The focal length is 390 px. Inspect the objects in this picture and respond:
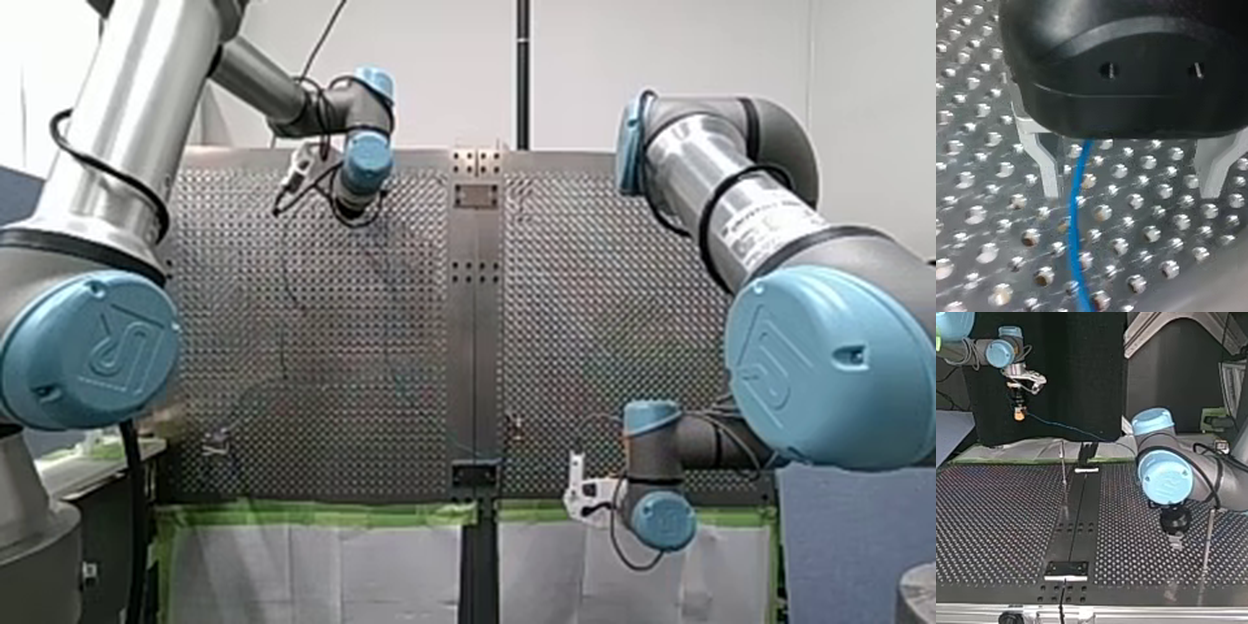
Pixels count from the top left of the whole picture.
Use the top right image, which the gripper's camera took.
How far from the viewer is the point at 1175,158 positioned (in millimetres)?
237

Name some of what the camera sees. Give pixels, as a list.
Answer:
- blue cable (1074,215)

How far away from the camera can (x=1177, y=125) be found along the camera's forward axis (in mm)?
90

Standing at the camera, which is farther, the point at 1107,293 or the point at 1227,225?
the point at 1227,225

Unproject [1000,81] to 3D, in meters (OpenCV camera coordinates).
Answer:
(-0.055, -0.044, 0.239)

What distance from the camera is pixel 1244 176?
24.1 cm

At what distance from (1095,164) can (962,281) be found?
0.298 feet

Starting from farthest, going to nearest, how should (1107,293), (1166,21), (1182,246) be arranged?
(1182,246), (1107,293), (1166,21)

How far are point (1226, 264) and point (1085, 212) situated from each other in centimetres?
7.9

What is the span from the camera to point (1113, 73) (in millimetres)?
79

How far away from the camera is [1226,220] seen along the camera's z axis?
0.725 ft

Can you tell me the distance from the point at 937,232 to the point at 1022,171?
2.00 inches

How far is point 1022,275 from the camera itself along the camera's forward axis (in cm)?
18.1

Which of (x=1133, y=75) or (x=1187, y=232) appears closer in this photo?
(x=1133, y=75)

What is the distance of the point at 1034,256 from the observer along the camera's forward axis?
186 mm

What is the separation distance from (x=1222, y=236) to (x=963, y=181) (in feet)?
0.461

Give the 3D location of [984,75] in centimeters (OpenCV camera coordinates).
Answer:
(-6.4, -4.7, 23.8)

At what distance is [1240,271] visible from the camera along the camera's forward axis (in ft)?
0.677
